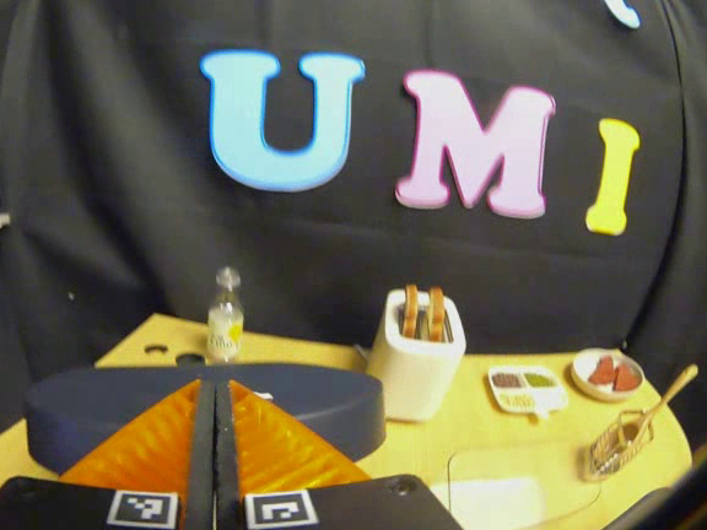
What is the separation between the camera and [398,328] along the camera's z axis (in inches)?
22.76

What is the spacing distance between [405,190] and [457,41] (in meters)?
0.380

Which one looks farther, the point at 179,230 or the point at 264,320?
the point at 264,320

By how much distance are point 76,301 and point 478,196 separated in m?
0.928

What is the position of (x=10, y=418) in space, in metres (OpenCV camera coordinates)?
(-0.846, 0.540, 0.681)

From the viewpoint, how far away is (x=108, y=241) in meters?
0.724

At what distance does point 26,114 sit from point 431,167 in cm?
91.5

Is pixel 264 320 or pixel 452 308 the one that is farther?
pixel 264 320

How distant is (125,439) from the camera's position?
0.311ft

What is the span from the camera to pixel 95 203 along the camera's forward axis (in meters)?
0.690

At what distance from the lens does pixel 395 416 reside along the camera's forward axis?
575 mm

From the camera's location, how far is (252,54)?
65.7 centimetres

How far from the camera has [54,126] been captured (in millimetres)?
625

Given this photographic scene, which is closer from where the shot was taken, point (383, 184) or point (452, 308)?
point (452, 308)

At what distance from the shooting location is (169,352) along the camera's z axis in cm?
65.3

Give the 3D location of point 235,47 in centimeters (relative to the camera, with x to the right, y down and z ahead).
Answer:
(-20.8, -49.4, 64.5)

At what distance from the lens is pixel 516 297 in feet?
2.808

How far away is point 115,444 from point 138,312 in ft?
2.597

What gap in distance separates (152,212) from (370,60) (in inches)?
22.45

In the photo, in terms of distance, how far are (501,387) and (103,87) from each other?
1.052 metres

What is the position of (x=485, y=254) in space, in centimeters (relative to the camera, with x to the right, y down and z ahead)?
(29.1, -1.6, 82.1)
